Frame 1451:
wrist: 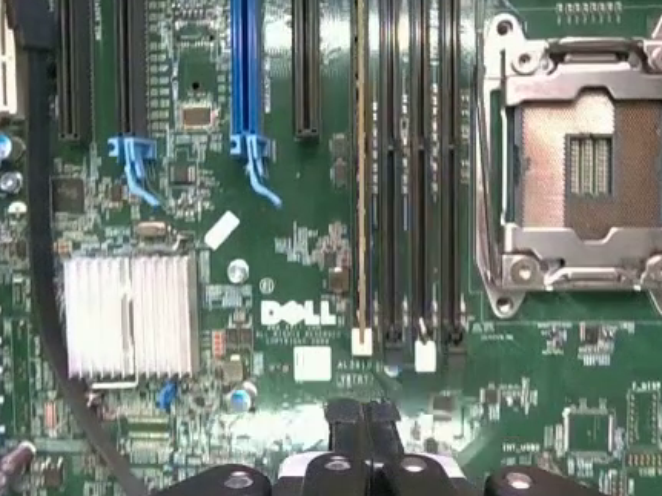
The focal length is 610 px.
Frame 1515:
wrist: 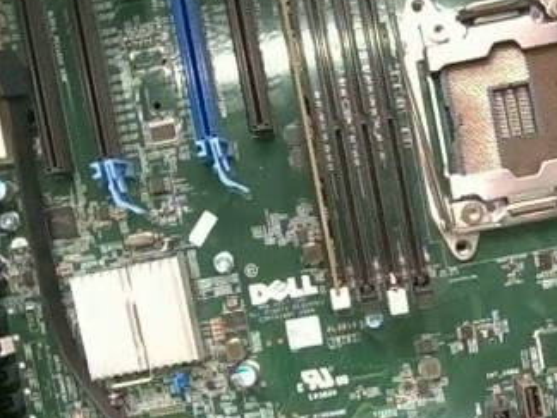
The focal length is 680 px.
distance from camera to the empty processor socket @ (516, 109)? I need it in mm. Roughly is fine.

257

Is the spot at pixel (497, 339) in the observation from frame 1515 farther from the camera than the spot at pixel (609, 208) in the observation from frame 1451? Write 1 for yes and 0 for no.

1

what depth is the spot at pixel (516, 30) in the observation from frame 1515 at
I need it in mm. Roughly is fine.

255

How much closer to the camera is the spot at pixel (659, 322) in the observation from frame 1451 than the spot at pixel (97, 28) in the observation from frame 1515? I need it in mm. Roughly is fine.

71

